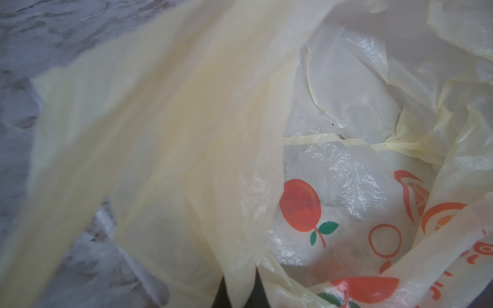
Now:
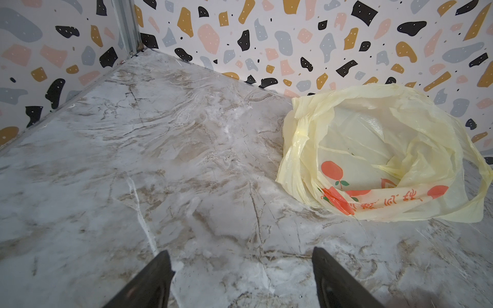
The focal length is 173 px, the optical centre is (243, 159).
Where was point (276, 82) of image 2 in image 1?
out of view
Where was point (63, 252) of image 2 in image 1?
out of view
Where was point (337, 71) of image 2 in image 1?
out of view
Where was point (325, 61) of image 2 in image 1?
out of view
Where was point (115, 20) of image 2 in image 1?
out of view
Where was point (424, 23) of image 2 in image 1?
out of view
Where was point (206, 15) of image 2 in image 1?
out of view
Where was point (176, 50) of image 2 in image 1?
out of view
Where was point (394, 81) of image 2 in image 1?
out of view
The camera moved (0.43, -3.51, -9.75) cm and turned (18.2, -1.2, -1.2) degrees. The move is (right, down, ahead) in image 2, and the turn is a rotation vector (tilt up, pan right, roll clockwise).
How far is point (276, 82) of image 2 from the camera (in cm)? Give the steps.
Same point in image 1: out of view, so can't triangulate
Depth ≈ 48.6 cm
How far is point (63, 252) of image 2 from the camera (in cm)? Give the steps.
Same point in image 1: out of view, so can't triangulate
Depth ≈ 18.1 cm
